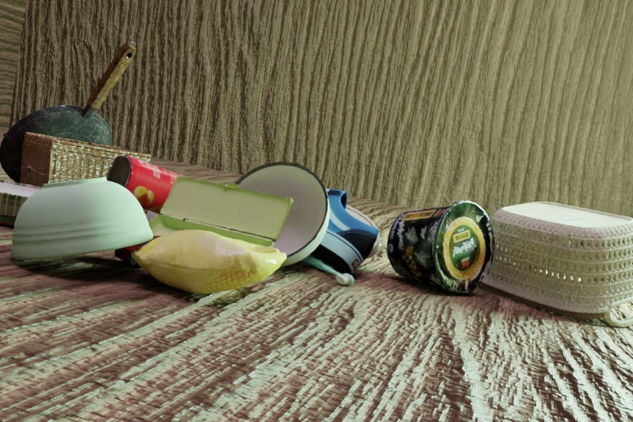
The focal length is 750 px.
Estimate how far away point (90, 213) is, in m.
0.774
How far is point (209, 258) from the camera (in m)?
0.779
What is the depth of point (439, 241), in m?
1.059
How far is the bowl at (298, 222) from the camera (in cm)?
104.6
